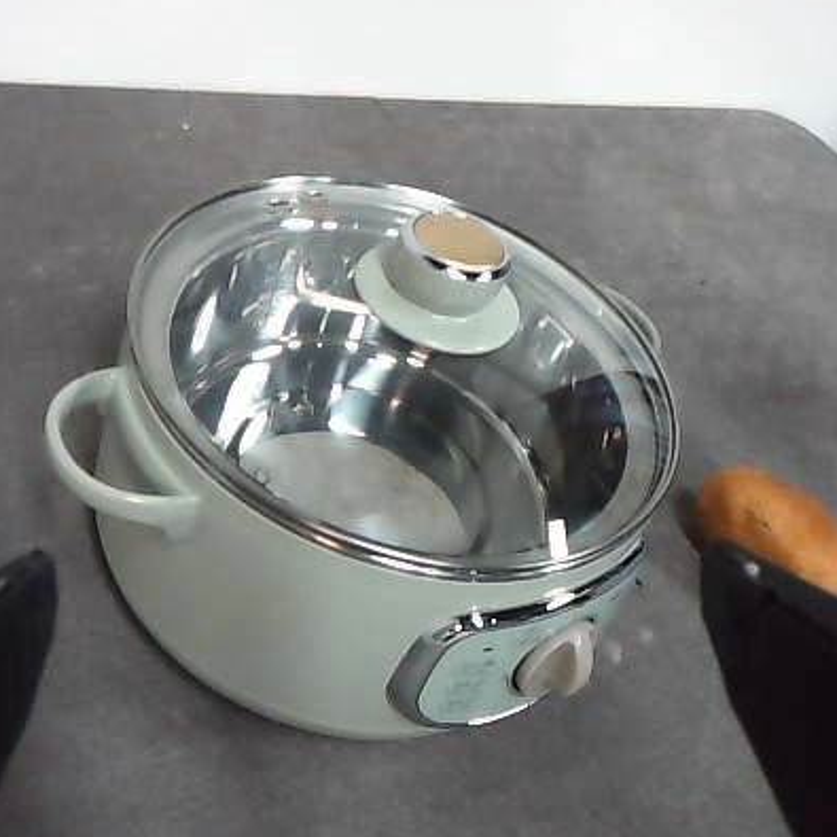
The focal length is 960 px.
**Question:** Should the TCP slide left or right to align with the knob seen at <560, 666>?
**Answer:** right

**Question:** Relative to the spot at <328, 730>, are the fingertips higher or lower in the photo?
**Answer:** higher

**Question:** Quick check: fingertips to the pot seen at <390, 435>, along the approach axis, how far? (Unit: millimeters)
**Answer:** 380

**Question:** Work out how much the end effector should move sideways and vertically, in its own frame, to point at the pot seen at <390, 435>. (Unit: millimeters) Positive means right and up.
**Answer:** 6, -145

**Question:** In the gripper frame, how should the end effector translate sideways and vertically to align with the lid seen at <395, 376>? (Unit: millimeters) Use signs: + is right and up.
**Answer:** 8, -106

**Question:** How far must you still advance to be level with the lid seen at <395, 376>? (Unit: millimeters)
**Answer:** 371

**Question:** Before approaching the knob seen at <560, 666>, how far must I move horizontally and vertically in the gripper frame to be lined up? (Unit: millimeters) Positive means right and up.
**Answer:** 69, -158

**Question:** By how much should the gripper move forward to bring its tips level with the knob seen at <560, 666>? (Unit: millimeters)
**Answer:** 191

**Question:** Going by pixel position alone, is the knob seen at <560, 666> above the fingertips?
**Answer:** no

